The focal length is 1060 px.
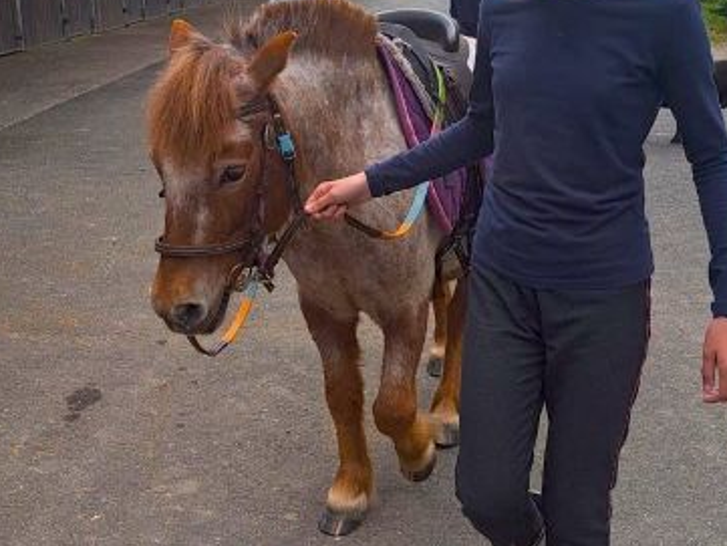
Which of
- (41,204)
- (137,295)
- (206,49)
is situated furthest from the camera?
(41,204)

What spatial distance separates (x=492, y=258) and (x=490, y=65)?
0.45m

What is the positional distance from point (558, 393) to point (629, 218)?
42cm

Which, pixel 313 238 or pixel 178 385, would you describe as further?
pixel 178 385

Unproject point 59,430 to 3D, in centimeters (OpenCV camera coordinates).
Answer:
(-124, 64, 425)

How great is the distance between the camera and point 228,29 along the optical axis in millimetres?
3094

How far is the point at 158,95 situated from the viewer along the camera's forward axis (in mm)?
2678

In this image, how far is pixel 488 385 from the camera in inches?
94.2

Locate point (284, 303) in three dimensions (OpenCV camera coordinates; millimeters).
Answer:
(-440, 169, 5898)

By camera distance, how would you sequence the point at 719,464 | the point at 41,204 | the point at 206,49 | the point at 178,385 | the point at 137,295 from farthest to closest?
the point at 41,204 → the point at 137,295 → the point at 178,385 → the point at 719,464 → the point at 206,49

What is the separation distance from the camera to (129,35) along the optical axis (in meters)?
20.8

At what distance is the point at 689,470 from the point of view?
3.89m

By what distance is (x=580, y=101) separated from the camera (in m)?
2.20

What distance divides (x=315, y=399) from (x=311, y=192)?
1.77 meters

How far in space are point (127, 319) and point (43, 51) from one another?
44.1 ft

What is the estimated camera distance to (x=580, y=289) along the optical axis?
2257mm

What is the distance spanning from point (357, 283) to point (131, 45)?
16.8 m

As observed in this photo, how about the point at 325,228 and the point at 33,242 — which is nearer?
the point at 325,228

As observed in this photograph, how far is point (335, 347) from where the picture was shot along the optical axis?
345cm

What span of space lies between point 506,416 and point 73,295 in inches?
157

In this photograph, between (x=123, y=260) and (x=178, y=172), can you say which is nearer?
(x=178, y=172)

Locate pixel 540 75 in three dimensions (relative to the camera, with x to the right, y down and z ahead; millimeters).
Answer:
(371, -414, 2229)

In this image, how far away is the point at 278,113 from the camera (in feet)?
9.09
